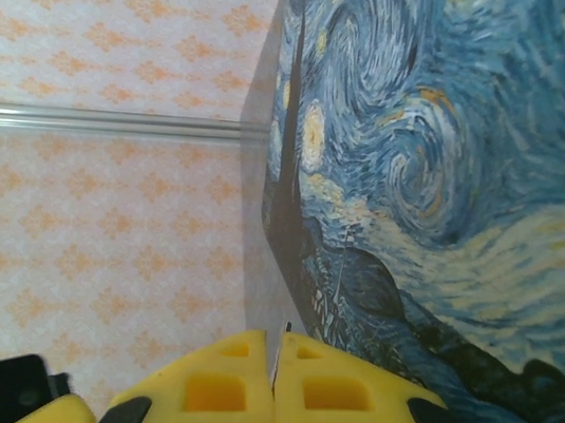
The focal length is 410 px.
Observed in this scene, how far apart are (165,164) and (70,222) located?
19.5 cm

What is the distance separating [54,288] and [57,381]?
1.728 feet

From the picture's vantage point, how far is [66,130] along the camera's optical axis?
29.39 inches

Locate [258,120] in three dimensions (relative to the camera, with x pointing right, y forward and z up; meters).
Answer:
(-0.036, 0.600, 0.133)

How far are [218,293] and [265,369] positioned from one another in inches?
26.80

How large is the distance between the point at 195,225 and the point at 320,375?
0.710m

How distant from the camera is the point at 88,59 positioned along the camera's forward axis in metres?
0.615

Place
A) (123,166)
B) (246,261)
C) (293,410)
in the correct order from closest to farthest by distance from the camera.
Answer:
(293,410) → (246,261) → (123,166)

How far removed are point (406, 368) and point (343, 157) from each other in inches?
2.05

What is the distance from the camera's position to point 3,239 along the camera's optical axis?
2.210 ft

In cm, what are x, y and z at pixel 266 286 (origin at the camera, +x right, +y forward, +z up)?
(-2.0, 51.8, -9.3)

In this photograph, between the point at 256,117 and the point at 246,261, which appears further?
the point at 246,261

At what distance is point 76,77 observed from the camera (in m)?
0.656

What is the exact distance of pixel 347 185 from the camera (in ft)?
0.343

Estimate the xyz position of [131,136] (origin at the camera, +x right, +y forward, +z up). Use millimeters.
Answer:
(-289, 779, 143)

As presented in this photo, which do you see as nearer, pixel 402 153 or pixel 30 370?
pixel 402 153

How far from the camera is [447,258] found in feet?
0.226

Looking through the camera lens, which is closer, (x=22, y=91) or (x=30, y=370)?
(x=30, y=370)

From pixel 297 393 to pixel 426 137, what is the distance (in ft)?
0.161

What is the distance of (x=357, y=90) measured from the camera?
100 mm

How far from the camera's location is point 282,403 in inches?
2.50

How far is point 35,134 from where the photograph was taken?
0.736 m

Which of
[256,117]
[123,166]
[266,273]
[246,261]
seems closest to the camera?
[266,273]
